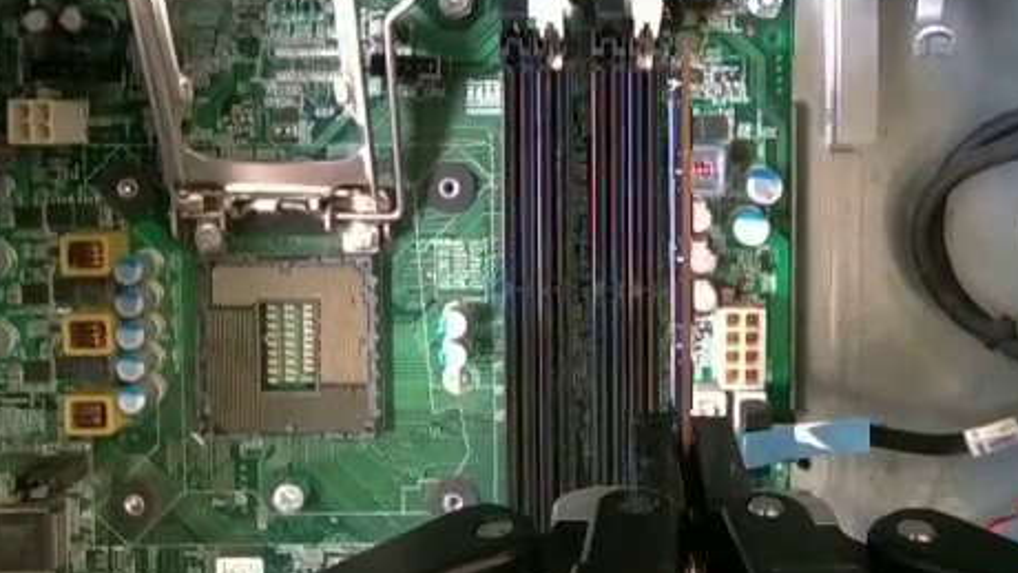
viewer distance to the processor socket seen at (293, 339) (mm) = 204
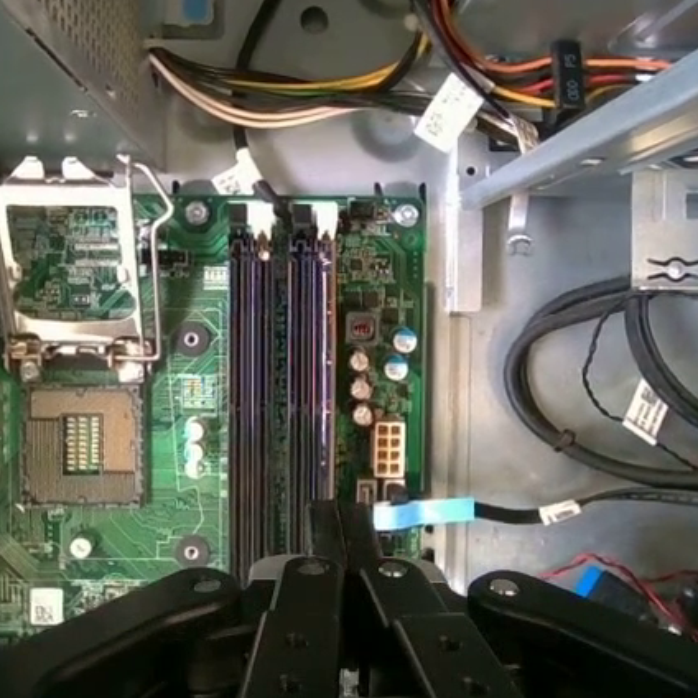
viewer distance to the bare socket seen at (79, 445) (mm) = 225
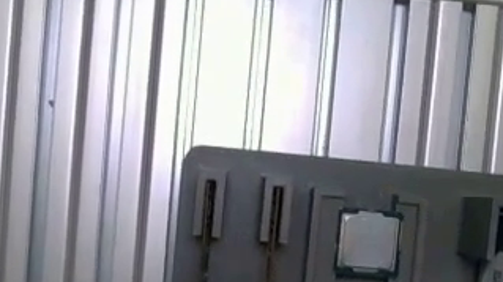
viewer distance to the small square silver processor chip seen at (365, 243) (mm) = 341
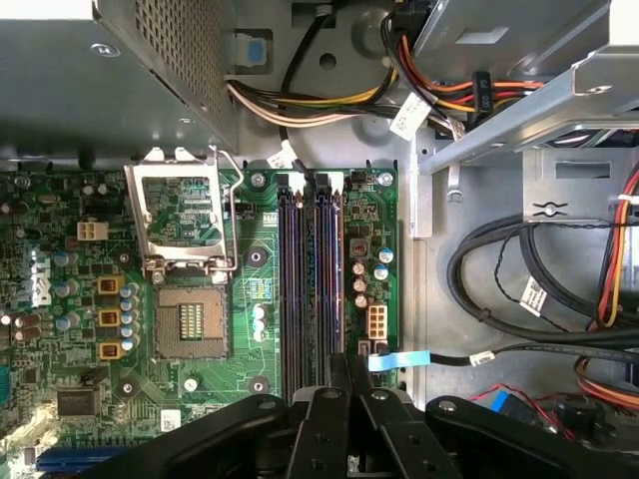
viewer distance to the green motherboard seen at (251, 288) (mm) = 225
